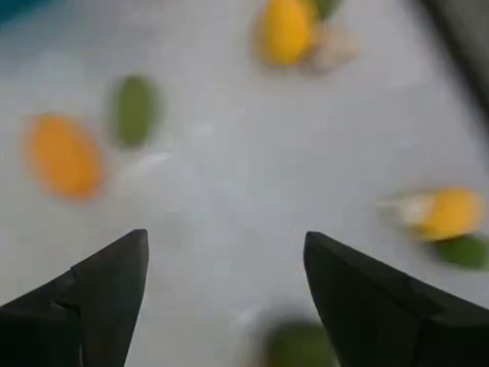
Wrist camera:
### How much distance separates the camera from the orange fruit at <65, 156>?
Approx. 250 mm

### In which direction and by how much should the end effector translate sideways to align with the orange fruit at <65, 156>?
Left by 111 mm

